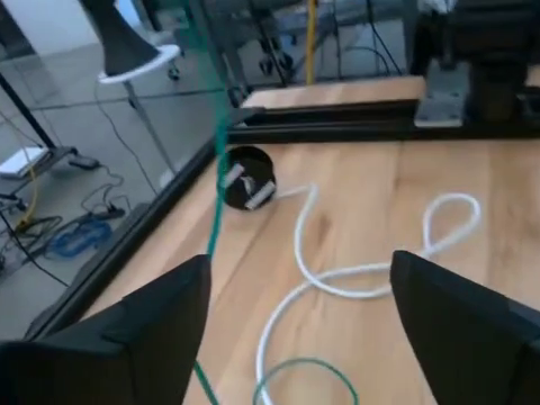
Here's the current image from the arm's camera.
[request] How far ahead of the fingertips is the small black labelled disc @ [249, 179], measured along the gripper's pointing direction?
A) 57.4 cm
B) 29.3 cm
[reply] B
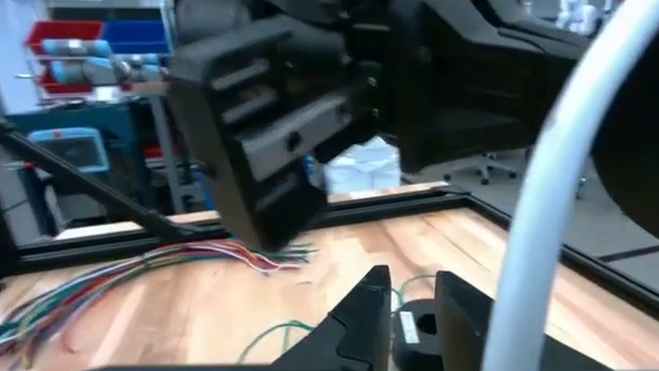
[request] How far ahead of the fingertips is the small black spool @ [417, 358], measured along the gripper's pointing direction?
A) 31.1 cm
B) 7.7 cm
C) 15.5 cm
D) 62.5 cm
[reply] C
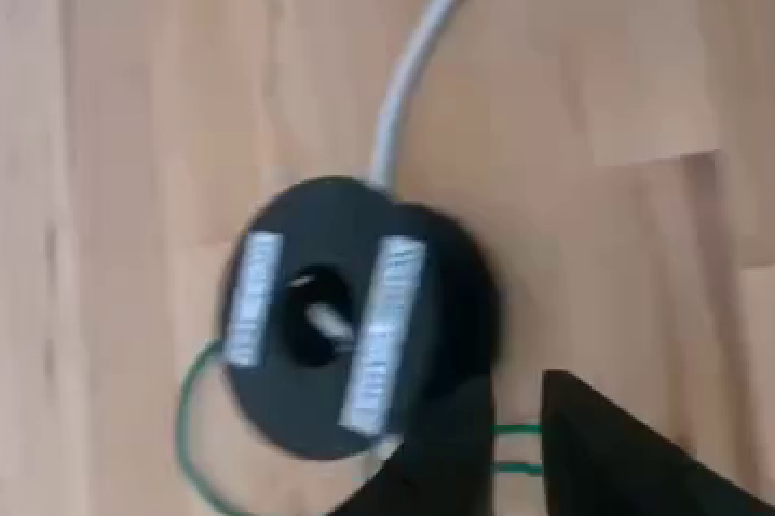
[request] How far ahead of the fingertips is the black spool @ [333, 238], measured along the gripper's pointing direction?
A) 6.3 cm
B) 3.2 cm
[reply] A
